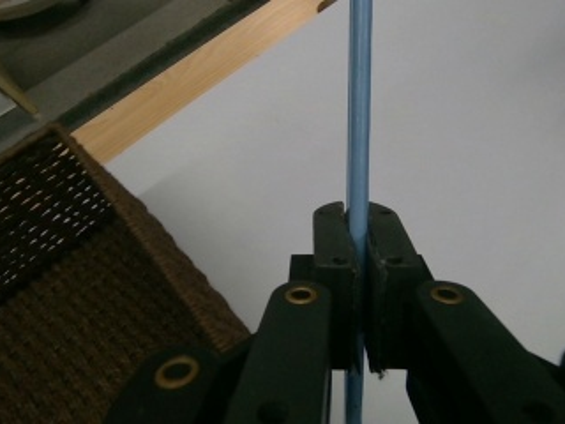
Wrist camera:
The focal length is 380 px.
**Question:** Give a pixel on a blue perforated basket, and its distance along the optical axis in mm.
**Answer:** I can't answer that: there isn't a blue perforated basket in the photo.

